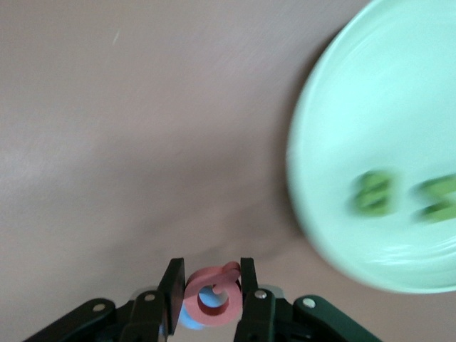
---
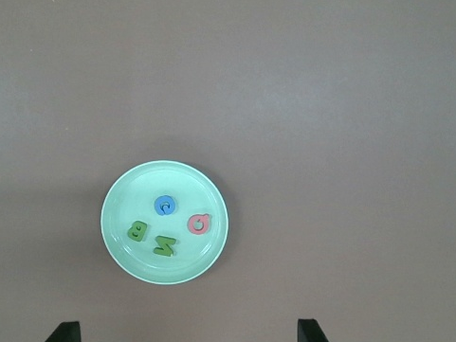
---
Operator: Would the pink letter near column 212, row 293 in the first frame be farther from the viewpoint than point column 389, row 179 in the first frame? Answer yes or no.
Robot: no
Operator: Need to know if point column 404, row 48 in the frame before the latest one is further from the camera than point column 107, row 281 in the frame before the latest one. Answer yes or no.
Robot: no
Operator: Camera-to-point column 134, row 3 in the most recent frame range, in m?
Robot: The depth is 0.562 metres.
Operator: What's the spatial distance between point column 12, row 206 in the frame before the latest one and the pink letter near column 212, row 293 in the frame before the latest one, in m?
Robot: I get 0.152 metres.
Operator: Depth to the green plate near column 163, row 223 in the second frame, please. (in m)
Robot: Its depth is about 0.586 metres.
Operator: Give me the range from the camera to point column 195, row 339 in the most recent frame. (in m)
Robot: About 0.610 metres.
